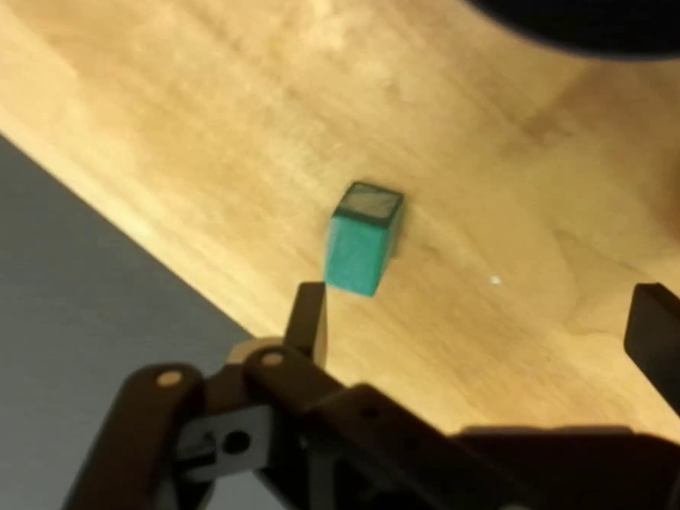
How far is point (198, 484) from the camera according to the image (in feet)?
0.372

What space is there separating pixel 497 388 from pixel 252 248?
167 mm

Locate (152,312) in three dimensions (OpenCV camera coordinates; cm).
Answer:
(-12.5, 3.8, 38.7)

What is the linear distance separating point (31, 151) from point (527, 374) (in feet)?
1.039

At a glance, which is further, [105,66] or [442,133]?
[105,66]

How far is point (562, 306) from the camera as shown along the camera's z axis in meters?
0.288

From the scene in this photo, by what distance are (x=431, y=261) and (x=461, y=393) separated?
0.097 meters

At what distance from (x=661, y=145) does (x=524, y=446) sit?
0.635 ft

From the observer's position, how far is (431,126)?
0.851 ft

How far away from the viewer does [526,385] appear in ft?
1.061

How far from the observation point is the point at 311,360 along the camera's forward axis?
0.123 m

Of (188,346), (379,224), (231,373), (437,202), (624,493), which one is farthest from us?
(188,346)

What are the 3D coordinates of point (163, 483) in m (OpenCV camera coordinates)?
(-0.026, 0.034, 0.085)

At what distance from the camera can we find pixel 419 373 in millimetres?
344

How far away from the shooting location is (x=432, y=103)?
0.253 m

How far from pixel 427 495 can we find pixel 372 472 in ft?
0.039

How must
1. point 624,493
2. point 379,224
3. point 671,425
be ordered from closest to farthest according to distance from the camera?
point 624,493, point 379,224, point 671,425

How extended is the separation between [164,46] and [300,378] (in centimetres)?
22.6

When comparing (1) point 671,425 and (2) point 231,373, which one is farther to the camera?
(1) point 671,425

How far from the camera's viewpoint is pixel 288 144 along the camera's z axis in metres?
0.288

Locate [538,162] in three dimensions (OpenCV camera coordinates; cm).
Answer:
(9.1, -4.3, 25.2)

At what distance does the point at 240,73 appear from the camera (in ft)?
0.904

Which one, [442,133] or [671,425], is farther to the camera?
[671,425]
